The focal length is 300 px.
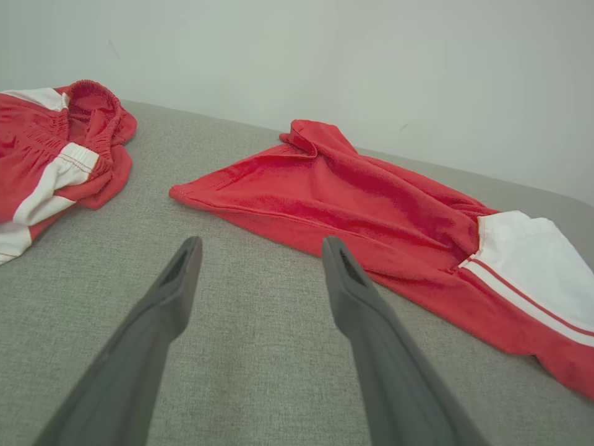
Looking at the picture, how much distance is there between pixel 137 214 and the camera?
0.23 m

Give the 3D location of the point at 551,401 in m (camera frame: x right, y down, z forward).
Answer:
(0.184, 0.130, 0.235)

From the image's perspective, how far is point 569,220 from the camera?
0.48 m

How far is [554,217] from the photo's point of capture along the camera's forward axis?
1.553ft

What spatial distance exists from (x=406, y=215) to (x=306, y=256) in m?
0.13

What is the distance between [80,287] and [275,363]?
0.13 meters

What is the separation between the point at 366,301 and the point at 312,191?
238 mm

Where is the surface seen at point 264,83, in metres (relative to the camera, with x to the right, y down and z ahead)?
(-0.060, -0.256, 0.541)

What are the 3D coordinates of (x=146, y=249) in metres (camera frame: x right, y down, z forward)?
(-0.110, 0.020, 0.209)

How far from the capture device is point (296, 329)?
204 millimetres

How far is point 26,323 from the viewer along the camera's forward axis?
0.15 m

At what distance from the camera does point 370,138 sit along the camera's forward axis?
2.115 feet

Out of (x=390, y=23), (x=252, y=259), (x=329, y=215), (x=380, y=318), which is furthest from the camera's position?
(x=390, y=23)

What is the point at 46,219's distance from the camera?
0.19m

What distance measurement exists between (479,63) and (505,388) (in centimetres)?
56.0

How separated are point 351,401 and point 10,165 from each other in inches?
10.85

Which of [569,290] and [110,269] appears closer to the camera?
[110,269]

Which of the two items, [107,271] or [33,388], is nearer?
[33,388]

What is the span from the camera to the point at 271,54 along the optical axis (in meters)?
0.51

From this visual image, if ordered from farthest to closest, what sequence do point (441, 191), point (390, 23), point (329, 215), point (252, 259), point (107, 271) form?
point (390, 23), point (441, 191), point (329, 215), point (252, 259), point (107, 271)

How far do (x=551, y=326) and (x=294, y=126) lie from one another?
12.45 inches

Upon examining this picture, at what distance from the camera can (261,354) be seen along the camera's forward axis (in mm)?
187

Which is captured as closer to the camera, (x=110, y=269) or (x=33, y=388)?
(x=33, y=388)
